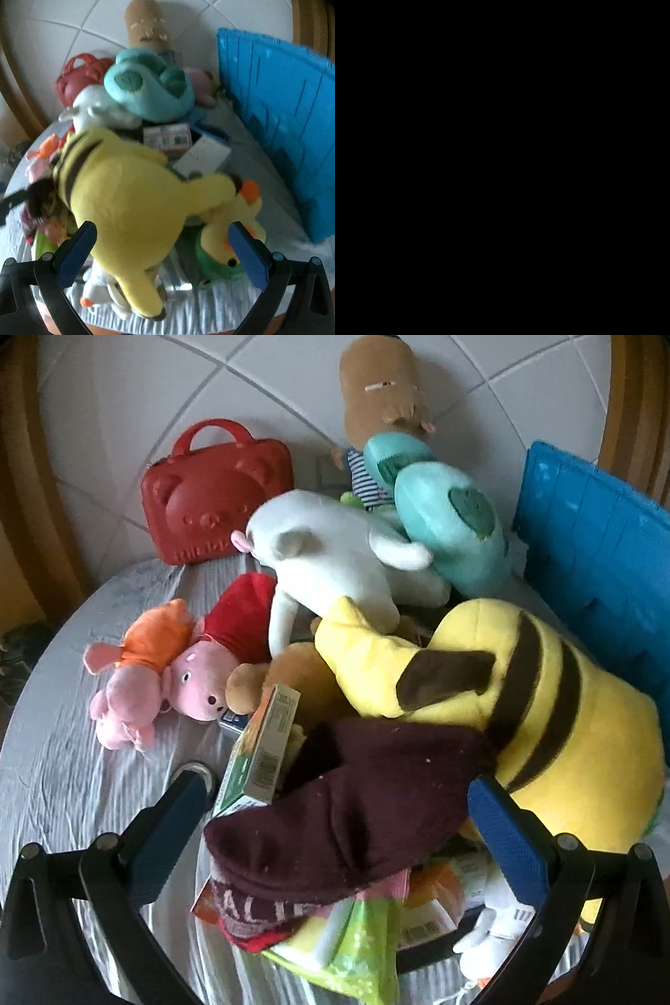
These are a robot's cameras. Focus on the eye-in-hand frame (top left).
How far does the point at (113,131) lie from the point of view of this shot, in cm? Close to 37.8 centimetres.
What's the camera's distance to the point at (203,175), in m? Its depth is about 0.286 metres.
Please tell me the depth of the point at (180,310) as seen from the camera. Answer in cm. The camera is 19.1 centimetres from the point at (180,310).
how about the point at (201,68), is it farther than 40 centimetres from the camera Yes.
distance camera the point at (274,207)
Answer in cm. Around 28.2 centimetres.
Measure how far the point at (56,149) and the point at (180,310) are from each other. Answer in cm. Straight line: 55.3 centimetres.
